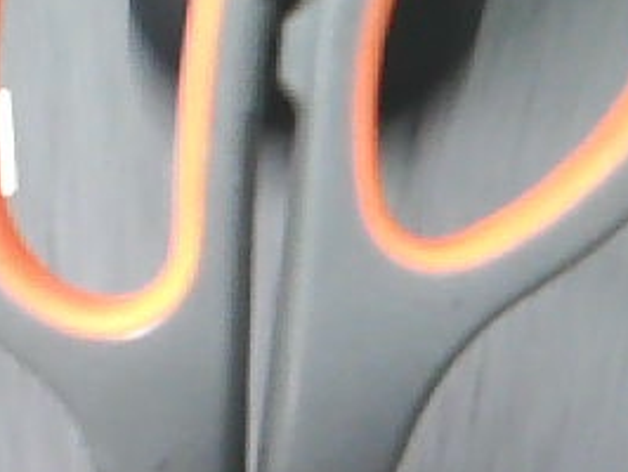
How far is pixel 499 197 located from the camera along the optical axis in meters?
0.273

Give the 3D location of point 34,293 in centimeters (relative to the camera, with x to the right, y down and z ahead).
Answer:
(-2.7, 0.6, 11.1)

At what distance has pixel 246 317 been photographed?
11.3 centimetres

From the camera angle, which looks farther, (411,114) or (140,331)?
(411,114)

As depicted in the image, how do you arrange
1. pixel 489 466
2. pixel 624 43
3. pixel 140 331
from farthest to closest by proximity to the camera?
1. pixel 624 43
2. pixel 489 466
3. pixel 140 331

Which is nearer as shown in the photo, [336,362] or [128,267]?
[336,362]

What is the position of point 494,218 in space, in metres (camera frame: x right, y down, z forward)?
(0.018, -0.002, 0.117)

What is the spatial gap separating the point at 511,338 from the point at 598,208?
0.145 metres

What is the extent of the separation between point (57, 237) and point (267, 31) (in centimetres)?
15.9

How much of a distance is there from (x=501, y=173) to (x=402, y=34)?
58mm

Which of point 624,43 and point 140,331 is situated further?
point 624,43

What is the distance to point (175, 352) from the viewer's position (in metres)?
0.111

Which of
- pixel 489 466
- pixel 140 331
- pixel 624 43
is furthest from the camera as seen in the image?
pixel 624 43

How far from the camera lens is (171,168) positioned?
0.269 meters

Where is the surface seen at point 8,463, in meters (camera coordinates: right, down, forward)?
(-0.063, 0.047, 0.235)

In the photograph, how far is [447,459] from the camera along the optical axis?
0.792 feet

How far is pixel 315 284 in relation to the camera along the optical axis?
111 mm

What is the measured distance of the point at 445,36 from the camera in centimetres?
24.8

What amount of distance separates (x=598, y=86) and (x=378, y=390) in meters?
0.194

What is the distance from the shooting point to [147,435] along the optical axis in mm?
112

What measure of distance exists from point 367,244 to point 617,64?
0.655 ft

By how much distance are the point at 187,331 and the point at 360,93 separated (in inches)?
1.10

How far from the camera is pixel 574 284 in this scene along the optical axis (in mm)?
264
